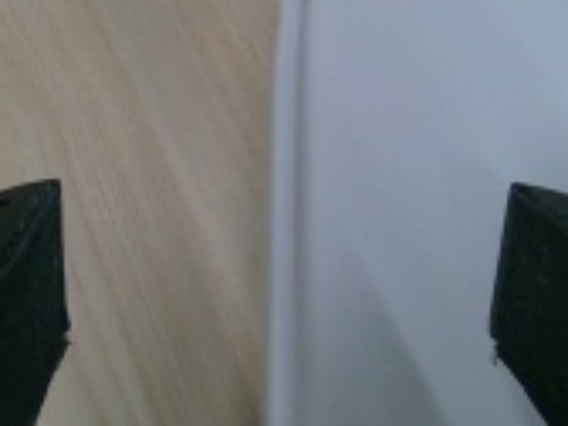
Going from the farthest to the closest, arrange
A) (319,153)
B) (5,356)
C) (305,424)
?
(319,153) > (305,424) > (5,356)

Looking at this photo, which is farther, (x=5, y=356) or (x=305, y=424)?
(x=305, y=424)

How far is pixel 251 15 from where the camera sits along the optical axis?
0.192 metres

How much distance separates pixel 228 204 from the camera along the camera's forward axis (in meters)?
0.169

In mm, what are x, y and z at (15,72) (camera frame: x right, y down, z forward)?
(-67, -35, 177)

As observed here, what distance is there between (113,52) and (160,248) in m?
0.055

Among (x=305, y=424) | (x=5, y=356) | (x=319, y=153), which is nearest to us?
(x=5, y=356)

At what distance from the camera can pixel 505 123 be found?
0.500 ft

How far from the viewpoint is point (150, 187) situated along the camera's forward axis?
16.9 centimetres

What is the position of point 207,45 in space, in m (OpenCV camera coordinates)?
(-0.020, -0.043, 0.187)

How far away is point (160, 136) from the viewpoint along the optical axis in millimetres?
174

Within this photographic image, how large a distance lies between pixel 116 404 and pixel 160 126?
0.215ft

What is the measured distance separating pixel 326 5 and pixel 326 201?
0.047m

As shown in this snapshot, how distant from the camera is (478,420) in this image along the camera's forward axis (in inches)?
5.06

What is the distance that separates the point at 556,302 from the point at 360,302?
0.050 meters

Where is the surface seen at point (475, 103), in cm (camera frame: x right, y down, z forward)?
(3.9, -2.3, 15.4)

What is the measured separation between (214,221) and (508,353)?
0.082 m

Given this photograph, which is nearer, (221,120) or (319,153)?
(319,153)

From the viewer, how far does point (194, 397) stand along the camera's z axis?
0.495 ft

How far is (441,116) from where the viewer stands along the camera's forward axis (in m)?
0.152

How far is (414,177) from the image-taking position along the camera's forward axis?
0.146m

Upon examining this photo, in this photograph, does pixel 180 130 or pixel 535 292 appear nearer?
pixel 535 292

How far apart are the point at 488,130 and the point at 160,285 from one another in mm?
76
